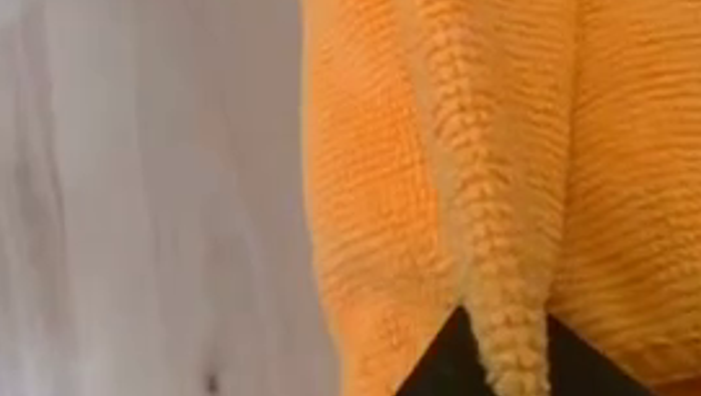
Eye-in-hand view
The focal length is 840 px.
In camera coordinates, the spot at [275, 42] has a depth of 0.169 metres.
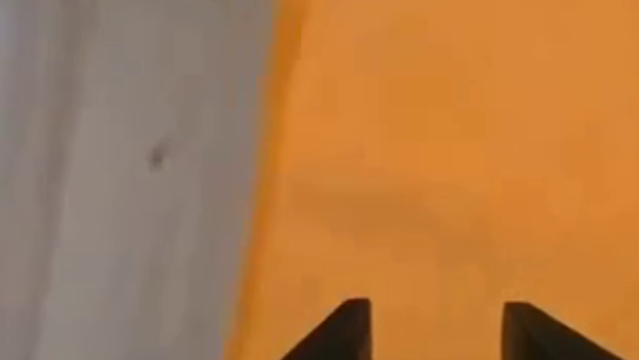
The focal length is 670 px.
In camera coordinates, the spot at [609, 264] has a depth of 0.164 metres.
